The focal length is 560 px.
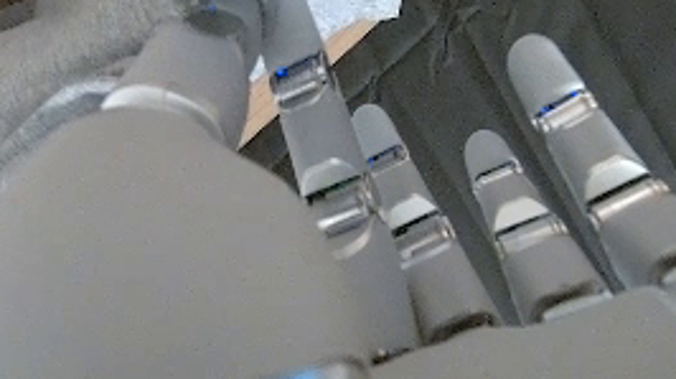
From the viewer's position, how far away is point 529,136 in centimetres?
62.4

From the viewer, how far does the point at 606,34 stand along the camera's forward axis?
58.2cm

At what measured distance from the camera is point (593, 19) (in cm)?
58.7

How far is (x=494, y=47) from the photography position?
0.637m
